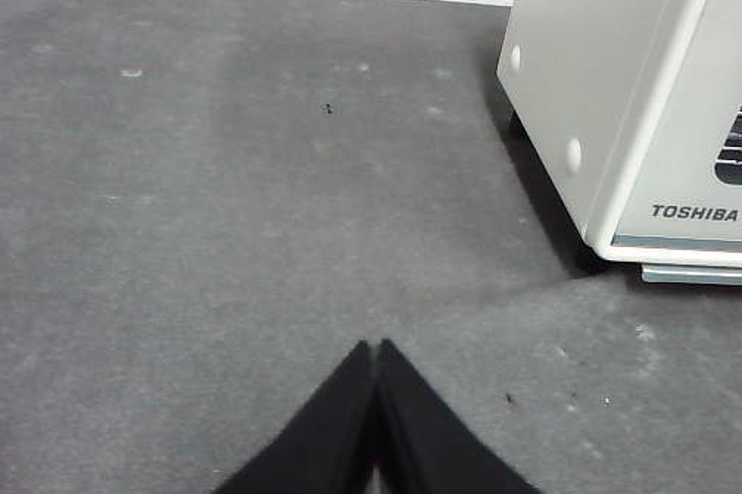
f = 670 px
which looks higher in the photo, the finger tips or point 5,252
In the photo, point 5,252 appears higher than the finger tips.
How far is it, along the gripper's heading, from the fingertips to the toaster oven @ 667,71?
Close to 15.3 cm.
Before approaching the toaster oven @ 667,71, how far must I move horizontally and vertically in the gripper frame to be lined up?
Shift 11.1 cm to the right and 2.6 cm up.
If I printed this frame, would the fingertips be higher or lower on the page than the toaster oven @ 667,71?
The fingertips are lower in the frame.
